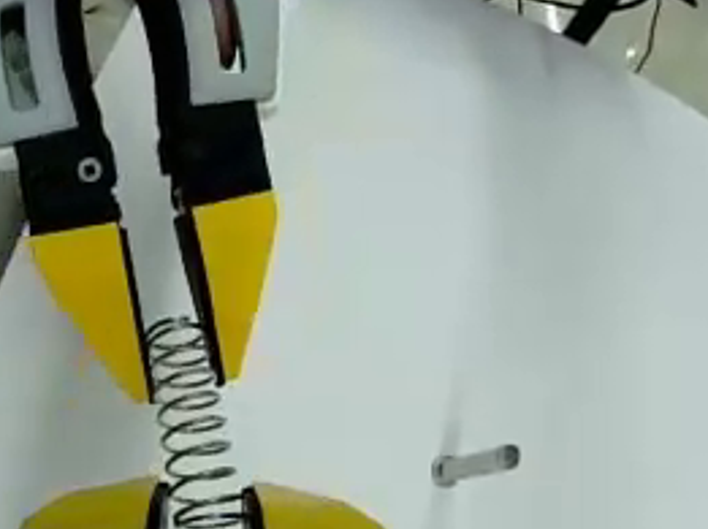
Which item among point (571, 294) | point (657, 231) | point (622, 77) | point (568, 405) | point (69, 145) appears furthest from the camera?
point (622, 77)

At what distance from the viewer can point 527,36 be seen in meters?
0.490

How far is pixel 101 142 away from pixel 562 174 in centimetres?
37.3

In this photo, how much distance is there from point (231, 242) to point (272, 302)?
160 mm

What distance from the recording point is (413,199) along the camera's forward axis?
35.6 cm

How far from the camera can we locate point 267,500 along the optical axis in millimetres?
102

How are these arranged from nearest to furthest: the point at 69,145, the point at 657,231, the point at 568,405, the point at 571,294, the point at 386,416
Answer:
1. the point at 69,145
2. the point at 386,416
3. the point at 568,405
4. the point at 571,294
5. the point at 657,231

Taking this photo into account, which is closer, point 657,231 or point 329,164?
point 329,164

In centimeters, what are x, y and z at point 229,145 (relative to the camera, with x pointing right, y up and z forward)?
(-2.9, 2.8, 13.1)

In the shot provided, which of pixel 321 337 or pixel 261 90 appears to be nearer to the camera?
pixel 261 90

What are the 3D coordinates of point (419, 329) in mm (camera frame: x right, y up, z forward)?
(37, -36, 318)

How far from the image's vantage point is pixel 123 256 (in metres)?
0.125

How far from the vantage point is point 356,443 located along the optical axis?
27.8 cm

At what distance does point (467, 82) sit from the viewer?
42.7 cm

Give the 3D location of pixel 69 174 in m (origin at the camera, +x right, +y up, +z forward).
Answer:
(-0.063, 0.020, 0.117)

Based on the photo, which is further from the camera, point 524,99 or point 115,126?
point 524,99

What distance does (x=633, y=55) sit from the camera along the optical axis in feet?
6.460

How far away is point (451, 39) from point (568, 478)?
1.103 ft

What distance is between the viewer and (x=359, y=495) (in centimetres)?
26.8

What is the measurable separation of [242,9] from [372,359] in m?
0.211

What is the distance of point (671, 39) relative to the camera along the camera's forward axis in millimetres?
2402

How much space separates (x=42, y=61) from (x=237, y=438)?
19.8 centimetres

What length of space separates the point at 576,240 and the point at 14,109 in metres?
0.372
